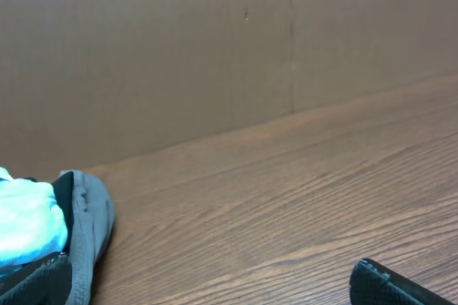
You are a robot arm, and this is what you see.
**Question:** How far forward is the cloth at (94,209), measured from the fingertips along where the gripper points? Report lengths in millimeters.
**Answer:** Estimated 227 mm.

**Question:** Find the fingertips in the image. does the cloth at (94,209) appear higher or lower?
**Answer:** In the image, the cloth at (94,209) appears higher than the fingertips.

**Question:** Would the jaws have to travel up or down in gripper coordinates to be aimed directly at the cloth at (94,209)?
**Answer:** In the end effector's frame, the vertical direction toward the cloth at (94,209) is down.

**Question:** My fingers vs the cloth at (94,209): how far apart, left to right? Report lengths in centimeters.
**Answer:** 14.5 cm left to line up with the cloth at (94,209).

